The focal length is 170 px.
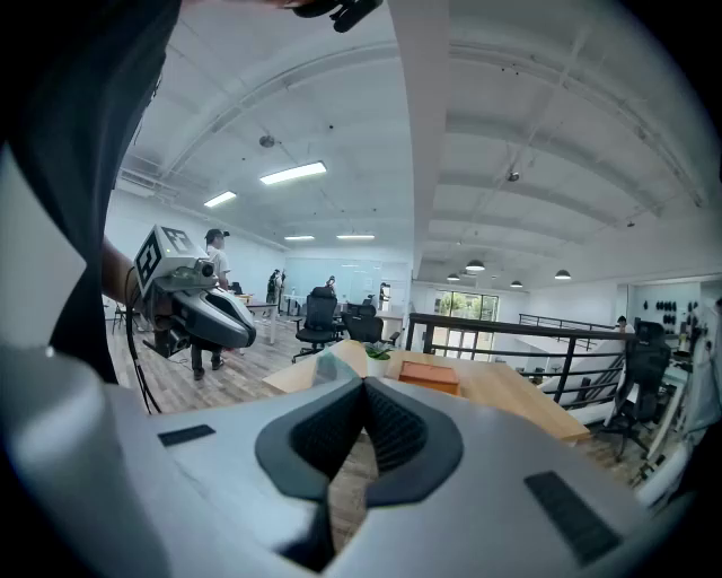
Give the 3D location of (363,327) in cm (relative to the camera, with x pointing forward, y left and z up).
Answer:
(188.3, -1.6, -40.3)

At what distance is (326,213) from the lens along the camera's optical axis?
4.965 meters

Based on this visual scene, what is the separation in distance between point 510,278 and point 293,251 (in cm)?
859.5

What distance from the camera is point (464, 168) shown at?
262.0 centimetres

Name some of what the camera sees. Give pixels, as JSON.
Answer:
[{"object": "pack", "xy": [324, 367]}]

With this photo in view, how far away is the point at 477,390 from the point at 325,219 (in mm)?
5737

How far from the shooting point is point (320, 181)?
11.538 feet

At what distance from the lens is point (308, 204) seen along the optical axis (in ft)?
14.829

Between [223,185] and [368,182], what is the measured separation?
12.861 ft

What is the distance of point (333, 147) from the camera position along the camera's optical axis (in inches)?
100.35

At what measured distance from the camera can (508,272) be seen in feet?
17.767

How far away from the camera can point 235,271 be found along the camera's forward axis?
4.478 m

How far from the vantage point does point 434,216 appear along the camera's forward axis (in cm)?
434.7

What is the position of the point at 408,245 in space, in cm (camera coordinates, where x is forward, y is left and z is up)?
(595.8, -169.2, 169.0)

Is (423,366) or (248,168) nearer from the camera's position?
(423,366)

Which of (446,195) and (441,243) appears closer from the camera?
(446,195)

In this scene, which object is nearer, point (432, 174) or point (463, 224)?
point (432, 174)

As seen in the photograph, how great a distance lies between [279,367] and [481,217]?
19.016 feet
